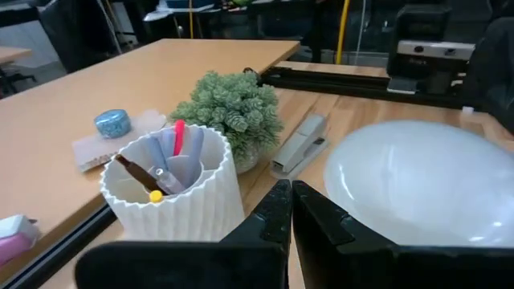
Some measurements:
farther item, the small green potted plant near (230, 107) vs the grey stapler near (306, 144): The grey stapler
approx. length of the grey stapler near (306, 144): 11.7 centimetres
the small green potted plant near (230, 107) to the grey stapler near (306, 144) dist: 13.2 centimetres
